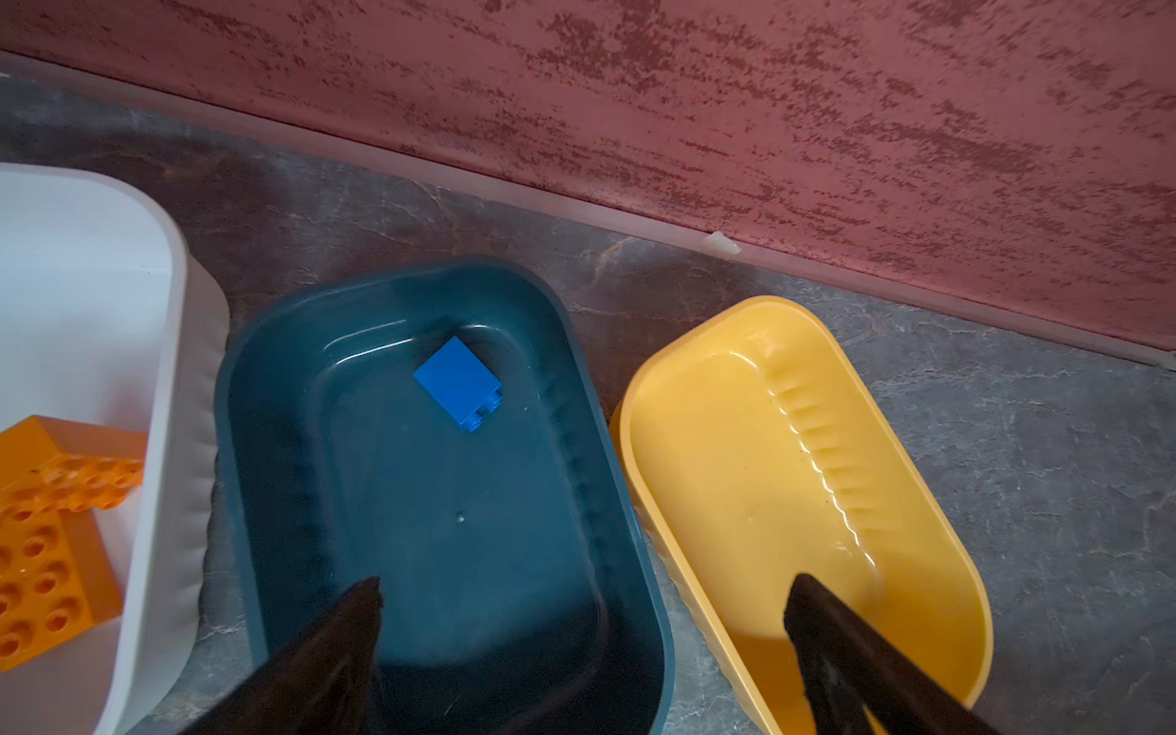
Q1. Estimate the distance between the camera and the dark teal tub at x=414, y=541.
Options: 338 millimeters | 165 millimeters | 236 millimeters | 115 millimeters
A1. 236 millimeters

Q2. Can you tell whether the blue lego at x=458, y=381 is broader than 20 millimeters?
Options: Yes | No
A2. Yes

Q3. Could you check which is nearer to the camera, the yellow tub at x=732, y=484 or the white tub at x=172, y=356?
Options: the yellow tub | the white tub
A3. the white tub

